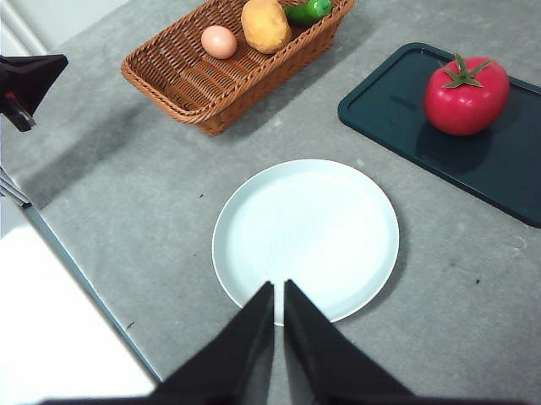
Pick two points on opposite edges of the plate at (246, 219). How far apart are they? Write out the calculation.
True span ≈ 18.6 cm
Endpoints: (216, 222), (397, 252)
Span in the image = sqrt((397 - 216)^2 + (252 - 222)^2) = 183 px
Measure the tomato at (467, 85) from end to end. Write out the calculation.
True span ≈ 7.9 cm
Endpoints: (462, 135), (471, 57)
Span in the image = sqrt((471 - 462)^2 + (135 - 57)^2) = 79 px
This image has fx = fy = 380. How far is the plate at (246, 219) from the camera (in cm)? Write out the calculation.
Distance = focal length * true span / span in the image = 380 * 18.6 / 183 = 38.6 cm
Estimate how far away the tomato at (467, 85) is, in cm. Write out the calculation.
Distance = focal length * true span / span in the image = 380 * 7.9 / 79 = 38.0 cm
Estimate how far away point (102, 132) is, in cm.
55.6
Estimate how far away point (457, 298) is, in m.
0.334
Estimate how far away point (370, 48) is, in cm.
53.2
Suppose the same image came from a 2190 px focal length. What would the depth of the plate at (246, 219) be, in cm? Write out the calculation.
Distance = focal length * true span / span in the image = 2190 * 18.6 / 183 = 222.6 cm
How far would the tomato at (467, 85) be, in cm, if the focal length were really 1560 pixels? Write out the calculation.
Distance = focal length * true span / span in the image = 1560 * 7.9 / 79 = 156.0 cm
